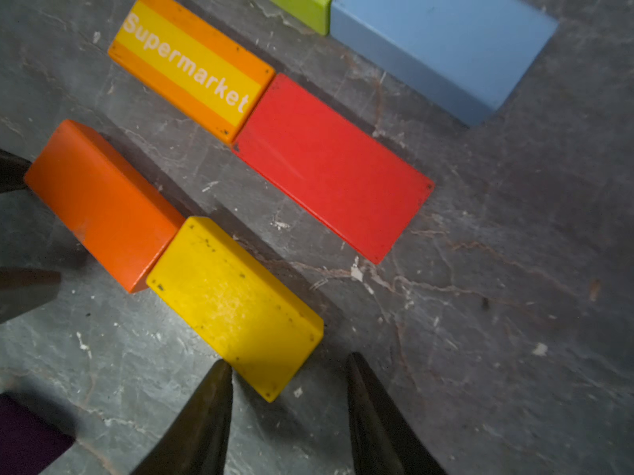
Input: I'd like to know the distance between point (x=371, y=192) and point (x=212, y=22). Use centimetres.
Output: ~9.0 cm
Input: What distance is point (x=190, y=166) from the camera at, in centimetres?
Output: ~10.1 cm
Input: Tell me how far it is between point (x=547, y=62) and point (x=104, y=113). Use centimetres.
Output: ~16.6 cm
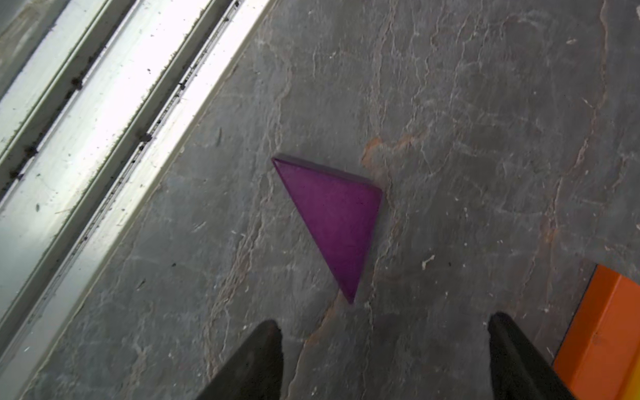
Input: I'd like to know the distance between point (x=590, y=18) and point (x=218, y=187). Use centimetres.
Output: ~19.1 cm
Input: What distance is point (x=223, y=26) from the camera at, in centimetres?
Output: ~14.3 cm
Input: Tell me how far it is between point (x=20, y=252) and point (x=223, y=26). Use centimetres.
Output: ~11.0 cm
